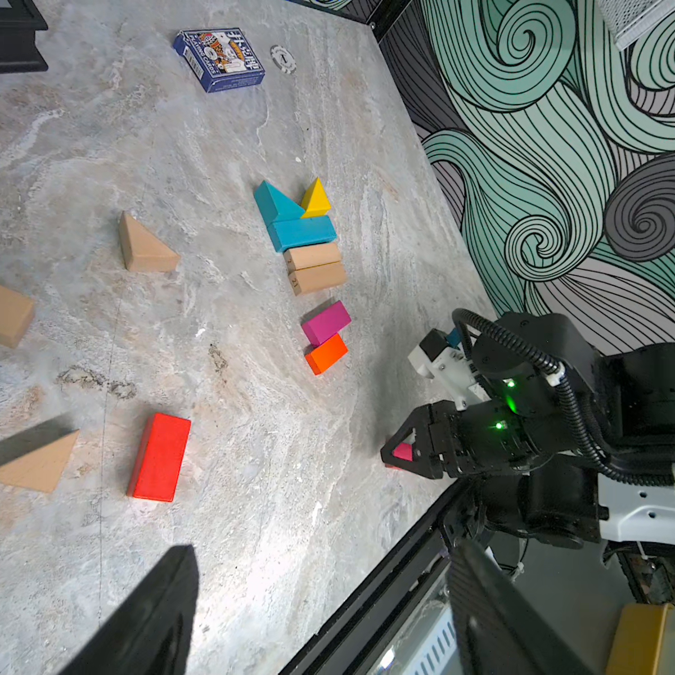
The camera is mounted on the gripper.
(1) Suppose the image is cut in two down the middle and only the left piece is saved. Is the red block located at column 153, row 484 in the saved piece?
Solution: yes
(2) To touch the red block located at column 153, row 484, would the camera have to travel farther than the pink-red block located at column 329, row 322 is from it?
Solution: no
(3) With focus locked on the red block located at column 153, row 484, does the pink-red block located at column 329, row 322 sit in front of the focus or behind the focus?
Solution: behind the focus
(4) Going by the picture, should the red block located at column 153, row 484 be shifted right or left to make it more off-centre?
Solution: left
